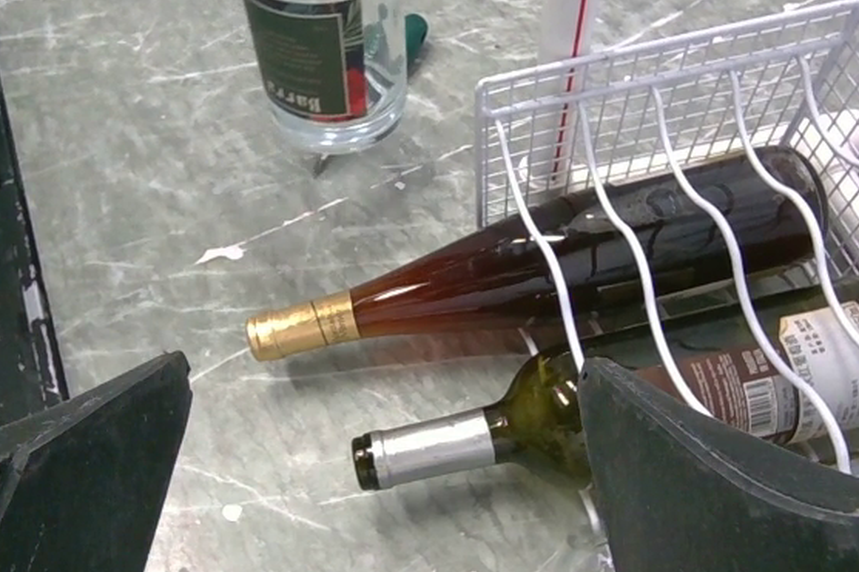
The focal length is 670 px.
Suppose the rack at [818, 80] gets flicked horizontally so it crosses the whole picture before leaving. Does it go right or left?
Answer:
Left
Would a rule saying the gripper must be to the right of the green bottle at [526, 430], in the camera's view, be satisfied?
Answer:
No
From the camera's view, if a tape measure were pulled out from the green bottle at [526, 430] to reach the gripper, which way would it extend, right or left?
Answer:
Left
